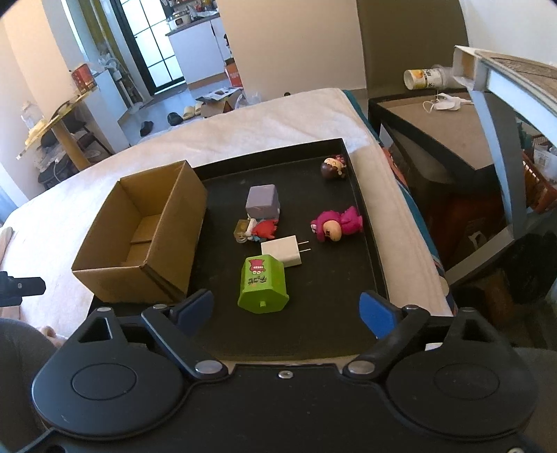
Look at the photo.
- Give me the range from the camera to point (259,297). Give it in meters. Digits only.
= 0.27
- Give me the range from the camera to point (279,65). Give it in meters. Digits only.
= 1.39
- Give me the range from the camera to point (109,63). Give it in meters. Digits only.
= 2.16
